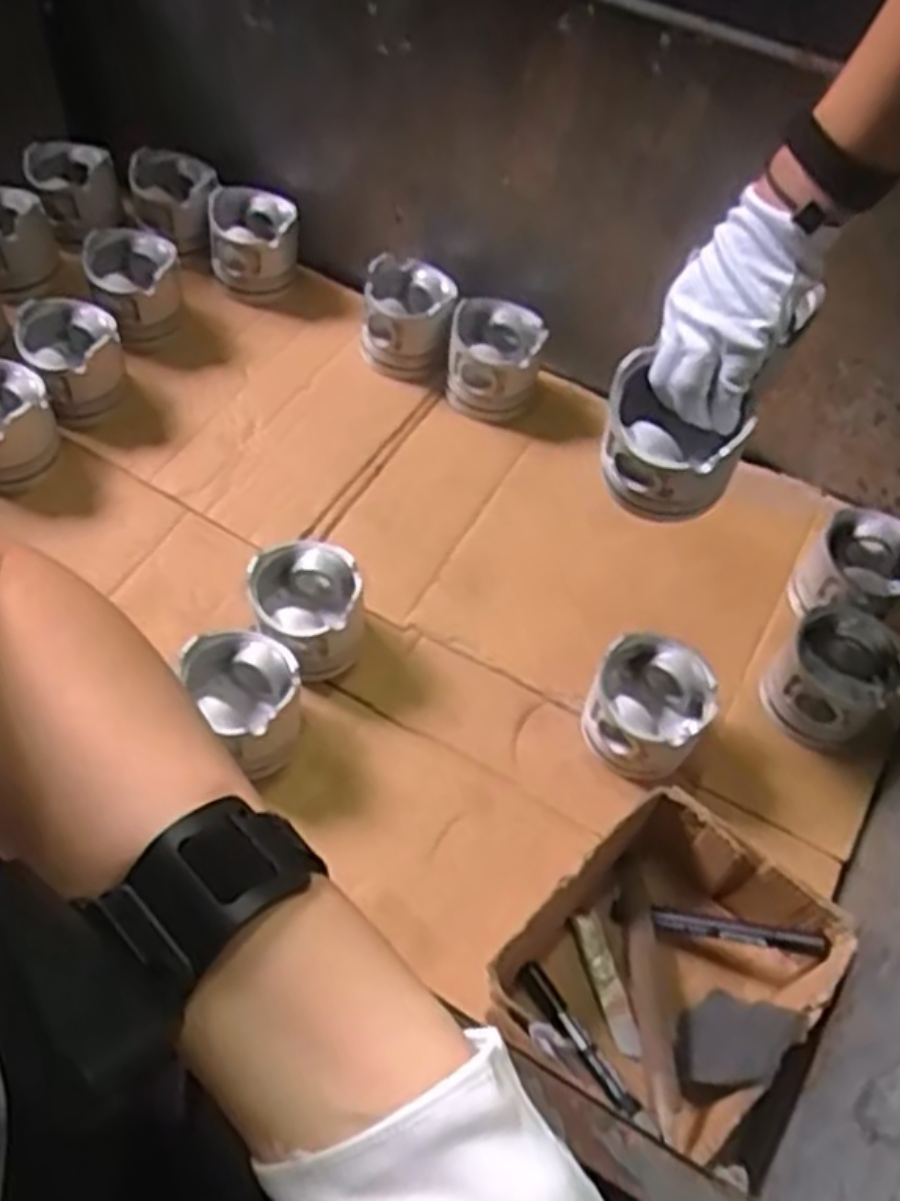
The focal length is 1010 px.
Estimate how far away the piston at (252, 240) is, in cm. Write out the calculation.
Endpoints: (252, 187), (252, 295)
True size ≈ 11.6 cm
Size in the image = 295 - 187 = 108 px
Distance from the camera = focal length · true size / size in the image = 1010 · 11.6 / 108 = 108.5 cm
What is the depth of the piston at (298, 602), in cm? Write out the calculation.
Endpoints: (308, 539), (308, 682)
True size ≈ 12.1 cm
Size in the image = 682 - 539 = 143 px
Distance from the camera = focal length · true size / size in the image = 1010 · 12.1 / 143 = 85.5 cm
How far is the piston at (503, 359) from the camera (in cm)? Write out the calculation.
Endpoints: (497, 298), (497, 422)
True size ≈ 12.5 cm
Size in the image = 422 - 298 = 124 px
Distance from the camera = focal length · true size / size in the image = 1010 · 12.5 / 124 = 101.8 cm
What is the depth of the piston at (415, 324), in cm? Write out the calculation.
Endpoints: (409, 257), (409, 381)
True size ≈ 12.8 cm
Size in the image = 381 - 257 = 124 px
Distance from the camera = focal length · true size / size in the image = 1010 · 12.8 / 124 = 104.3 cm
